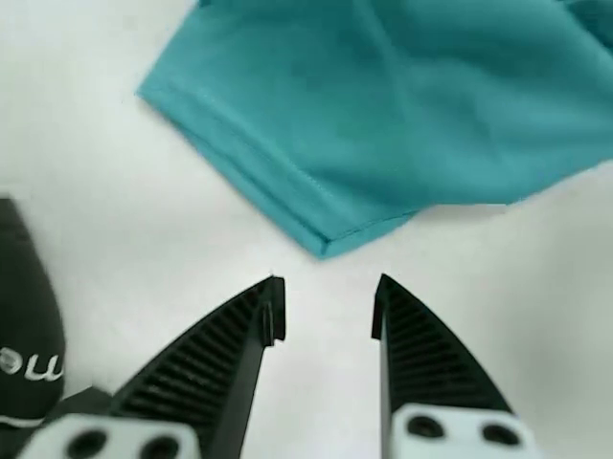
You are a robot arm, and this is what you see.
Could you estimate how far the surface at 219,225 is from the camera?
Estimated at 7.7 inches.
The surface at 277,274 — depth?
7.8 inches or so.
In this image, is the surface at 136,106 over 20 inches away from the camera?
no
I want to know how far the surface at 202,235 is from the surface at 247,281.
~1.2 inches
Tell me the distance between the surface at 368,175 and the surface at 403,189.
Looks like 0.6 inches.
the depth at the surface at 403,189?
Close to 7.1 inches.
